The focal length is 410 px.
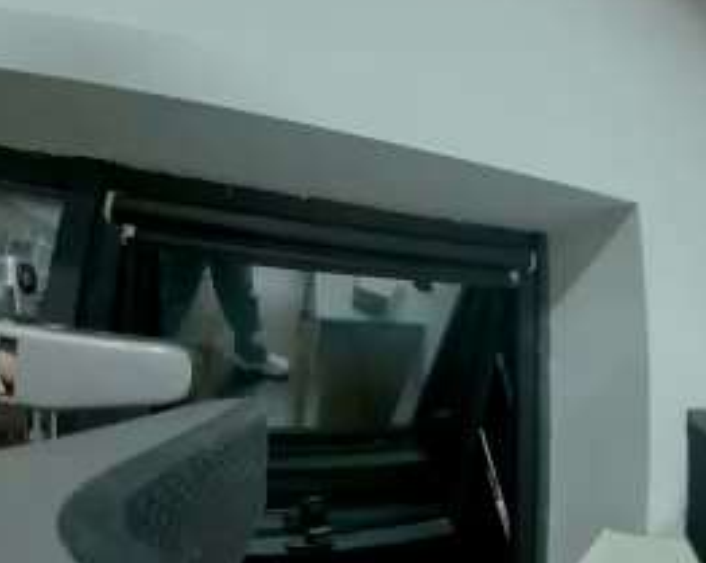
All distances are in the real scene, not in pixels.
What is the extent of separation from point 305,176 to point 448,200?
0.258 meters

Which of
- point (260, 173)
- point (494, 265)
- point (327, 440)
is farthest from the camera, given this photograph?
point (327, 440)

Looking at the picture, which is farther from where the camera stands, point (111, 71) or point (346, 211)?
point (346, 211)

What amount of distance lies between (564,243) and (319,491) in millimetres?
1020

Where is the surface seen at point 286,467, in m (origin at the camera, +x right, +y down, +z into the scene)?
(-0.219, 0.577, 1.275)

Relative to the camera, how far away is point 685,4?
0.787m

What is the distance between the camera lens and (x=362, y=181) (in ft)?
2.169

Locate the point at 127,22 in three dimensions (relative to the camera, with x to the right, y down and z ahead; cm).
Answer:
(-29.9, -30.3, 43.8)

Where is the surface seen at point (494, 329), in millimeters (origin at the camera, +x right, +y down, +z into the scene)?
(334, 124, 939)

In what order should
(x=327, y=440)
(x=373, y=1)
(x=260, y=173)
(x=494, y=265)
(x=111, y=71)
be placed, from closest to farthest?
(x=111, y=71), (x=373, y=1), (x=260, y=173), (x=494, y=265), (x=327, y=440)

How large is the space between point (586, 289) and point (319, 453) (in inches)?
39.33

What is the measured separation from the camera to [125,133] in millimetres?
555

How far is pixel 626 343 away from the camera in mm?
620

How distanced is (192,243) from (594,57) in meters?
0.856

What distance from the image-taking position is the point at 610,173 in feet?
1.944

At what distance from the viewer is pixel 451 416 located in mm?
1133

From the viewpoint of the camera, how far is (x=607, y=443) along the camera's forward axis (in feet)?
2.120

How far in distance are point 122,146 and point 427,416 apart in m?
1.147

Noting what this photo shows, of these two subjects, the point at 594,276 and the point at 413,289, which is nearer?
the point at 594,276

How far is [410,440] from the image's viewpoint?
139.6cm

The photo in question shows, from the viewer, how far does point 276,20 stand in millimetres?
486

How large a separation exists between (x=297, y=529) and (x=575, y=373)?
0.825 meters
